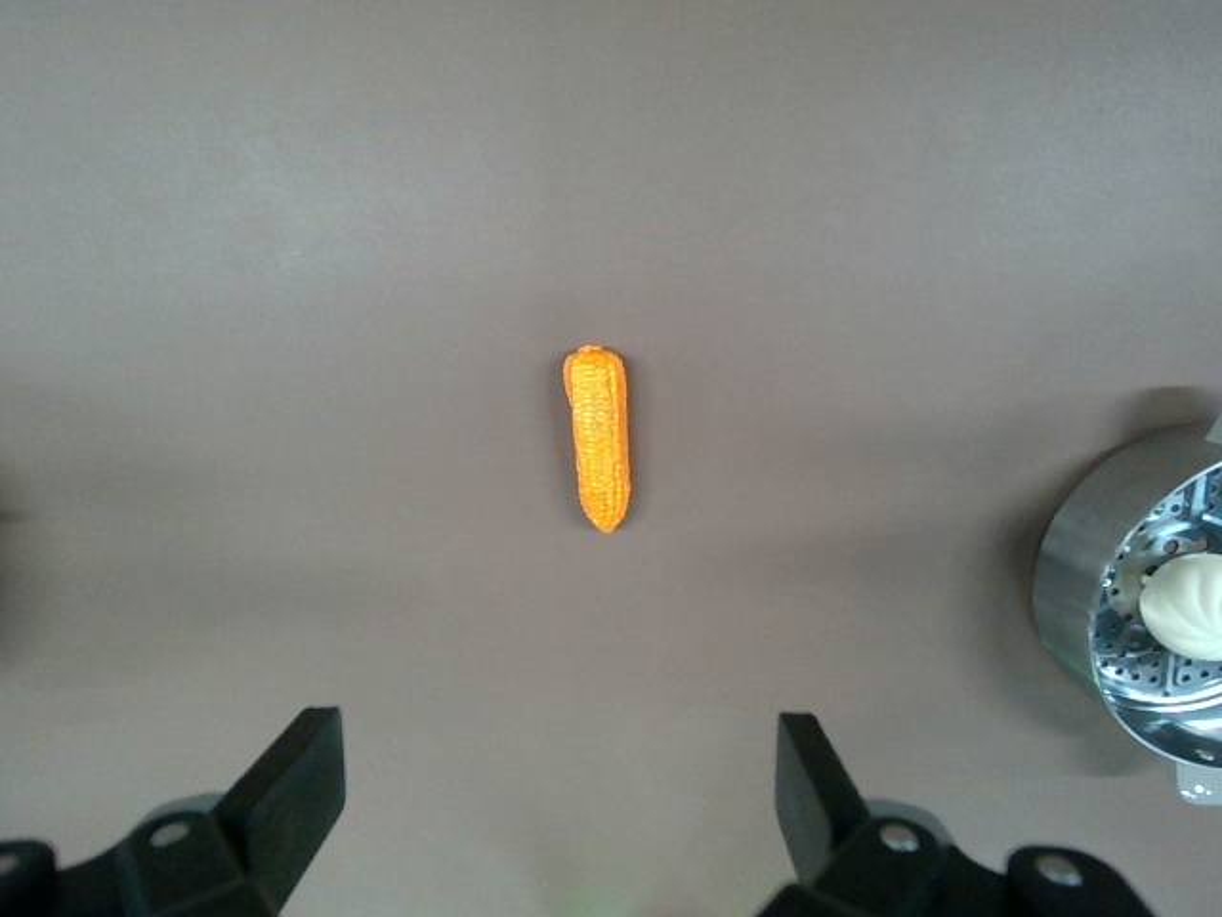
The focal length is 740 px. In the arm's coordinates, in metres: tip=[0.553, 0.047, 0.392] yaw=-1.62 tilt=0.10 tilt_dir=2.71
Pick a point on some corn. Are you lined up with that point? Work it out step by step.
Corn: pixel (596, 381)
Where the gripper would land: (612, 442)
Gap right in the picture ≈ -0.010 m
Gap up in the picture ≈ 0.044 m
Picture right, in the arm's axes = (cos(yaw), sin(yaw)) = (cos(-1.62), sin(-1.62)) = (-0.049, -0.999)
Picture up, in the arm's axes = (-sin(yaw), cos(yaw)) = (0.999, -0.049)
Move = gap right × picture right + gap up × picture up = -0.010 × (-0.049, -0.999) + 0.044 × (0.999, -0.049) = (0.044, 0.008) m
Goal = tip + move = (0.553, 0.047) + (0.044, 0.008) = (0.597, 0.055) m
Length of the move = √(0.044² + 0.008²) = 0.045 m
Lined up (within 0.02 m)? 0.045 ≥ 0.02, so no
